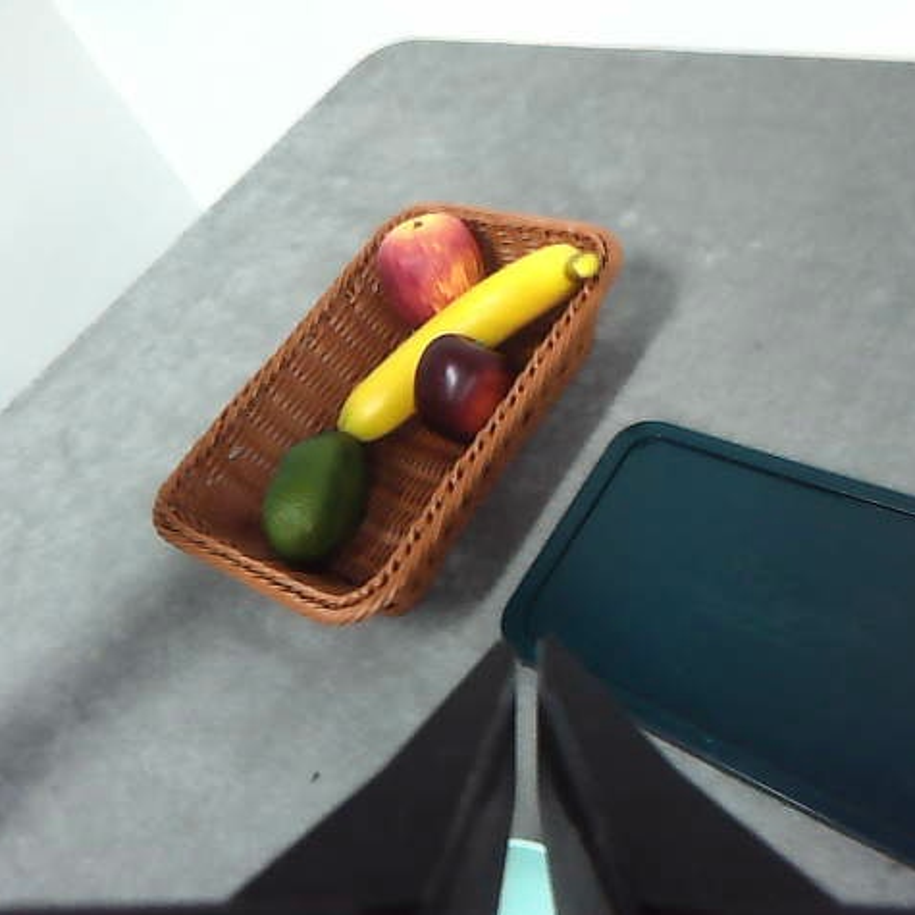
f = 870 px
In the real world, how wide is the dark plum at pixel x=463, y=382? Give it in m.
around 0.053 m
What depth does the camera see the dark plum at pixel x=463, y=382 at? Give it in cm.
around 49.2 cm
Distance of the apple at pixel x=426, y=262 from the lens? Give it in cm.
around 56.4 cm
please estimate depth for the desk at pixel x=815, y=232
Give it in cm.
around 56.9 cm
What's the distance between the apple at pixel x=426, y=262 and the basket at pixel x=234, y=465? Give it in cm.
around 18.0 cm
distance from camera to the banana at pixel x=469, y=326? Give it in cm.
around 53.2 cm
